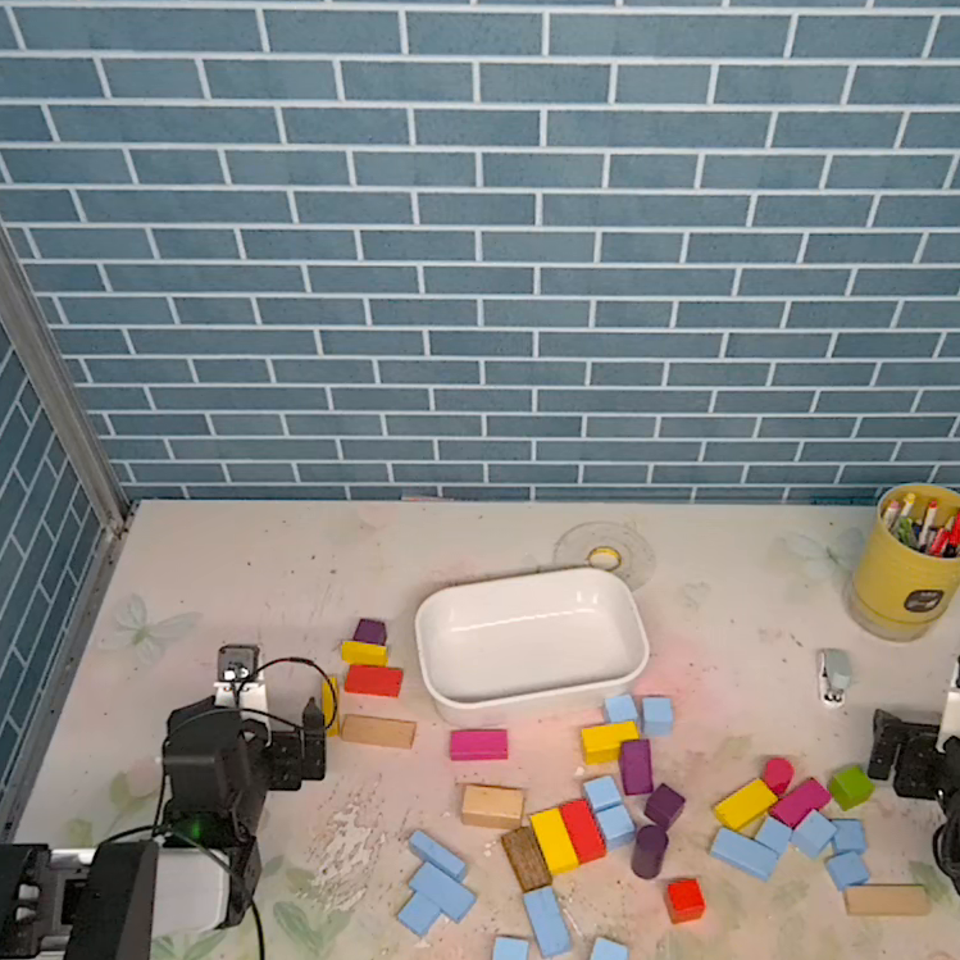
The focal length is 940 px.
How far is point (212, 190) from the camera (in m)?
0.940
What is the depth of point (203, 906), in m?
0.651
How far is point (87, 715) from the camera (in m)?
1.038
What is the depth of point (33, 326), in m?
1.035
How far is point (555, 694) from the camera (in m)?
0.977
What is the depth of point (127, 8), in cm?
81.8
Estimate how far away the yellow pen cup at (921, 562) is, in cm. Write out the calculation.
Physical span ≈ 18.2 cm
Opposite edges: (900, 641), (942, 484)
Apparent span = sqrt((942 - 900)^2 + (641 - 484)^2) = 163 px
Depth = focal length * physical span / apparent span = 940 * 18.2 / 163 = 105.0 cm
